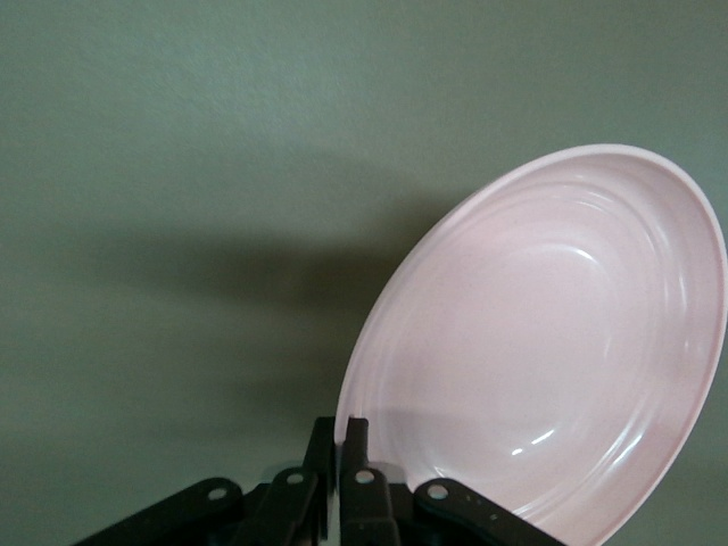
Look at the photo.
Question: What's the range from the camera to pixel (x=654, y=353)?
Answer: 19.9 cm

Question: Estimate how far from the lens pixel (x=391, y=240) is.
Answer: 25.3 cm

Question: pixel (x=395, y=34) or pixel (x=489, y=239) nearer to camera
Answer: Pixel (x=489, y=239)

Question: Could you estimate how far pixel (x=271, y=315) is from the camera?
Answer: 24.8 cm

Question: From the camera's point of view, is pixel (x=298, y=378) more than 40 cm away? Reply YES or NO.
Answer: NO

